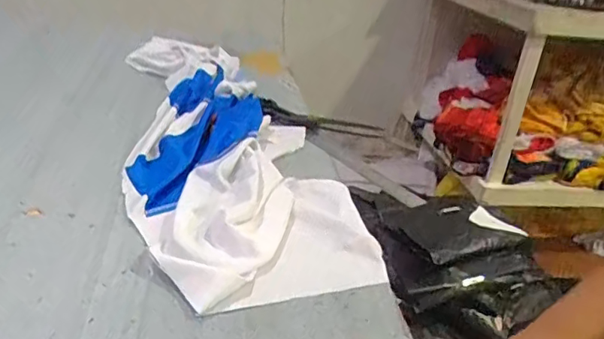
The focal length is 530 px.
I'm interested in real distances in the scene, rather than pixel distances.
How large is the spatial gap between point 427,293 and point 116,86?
68.5 centimetres

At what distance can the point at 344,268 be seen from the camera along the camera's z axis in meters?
0.548

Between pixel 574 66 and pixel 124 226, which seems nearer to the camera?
pixel 124 226

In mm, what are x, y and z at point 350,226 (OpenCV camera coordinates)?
(52, 61, 572)

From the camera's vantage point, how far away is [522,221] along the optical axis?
1592 mm

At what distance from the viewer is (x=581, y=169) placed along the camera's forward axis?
1.438 meters

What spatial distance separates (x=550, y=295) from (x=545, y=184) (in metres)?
0.423

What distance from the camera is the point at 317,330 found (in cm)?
43.9

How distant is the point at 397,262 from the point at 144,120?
0.528 m

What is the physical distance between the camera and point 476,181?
4.932 feet

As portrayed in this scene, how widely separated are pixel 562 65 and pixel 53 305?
4.271 ft

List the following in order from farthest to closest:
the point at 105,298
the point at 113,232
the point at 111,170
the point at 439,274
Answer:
the point at 439,274, the point at 111,170, the point at 113,232, the point at 105,298

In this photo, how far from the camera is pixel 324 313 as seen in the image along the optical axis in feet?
1.517

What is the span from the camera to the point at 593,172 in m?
1.437

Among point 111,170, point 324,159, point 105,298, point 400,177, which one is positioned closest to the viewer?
point 105,298

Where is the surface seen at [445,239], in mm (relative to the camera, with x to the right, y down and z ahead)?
(303, 148, 1122)

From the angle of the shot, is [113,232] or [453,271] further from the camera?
[453,271]

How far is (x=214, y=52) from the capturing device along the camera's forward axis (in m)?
1.151

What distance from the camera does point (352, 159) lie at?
1.762 m

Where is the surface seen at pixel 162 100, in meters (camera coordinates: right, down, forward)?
(-0.225, -0.112, 0.860)

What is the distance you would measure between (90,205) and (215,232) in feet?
0.505

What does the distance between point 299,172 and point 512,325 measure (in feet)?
2.152

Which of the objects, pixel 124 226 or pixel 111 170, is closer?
pixel 124 226
